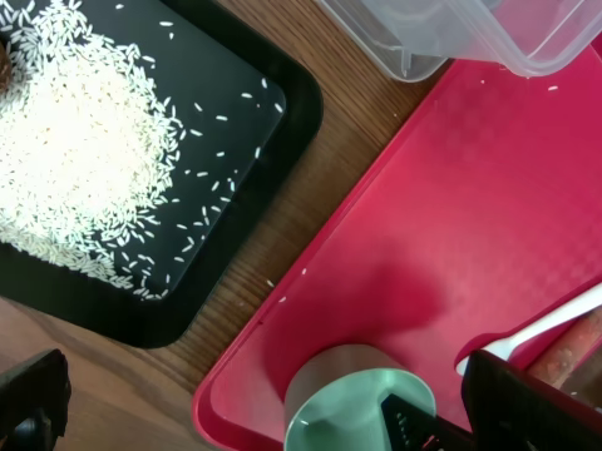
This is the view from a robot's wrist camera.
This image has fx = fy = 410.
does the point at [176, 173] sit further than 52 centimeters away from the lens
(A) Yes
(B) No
(B)
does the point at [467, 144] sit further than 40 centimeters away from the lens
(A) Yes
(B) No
(B)
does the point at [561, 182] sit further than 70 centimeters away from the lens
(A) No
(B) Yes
(A)
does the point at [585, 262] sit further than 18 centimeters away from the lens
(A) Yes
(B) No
(A)
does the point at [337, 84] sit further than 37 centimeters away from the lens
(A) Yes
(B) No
(B)
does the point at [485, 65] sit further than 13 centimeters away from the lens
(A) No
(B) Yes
(B)
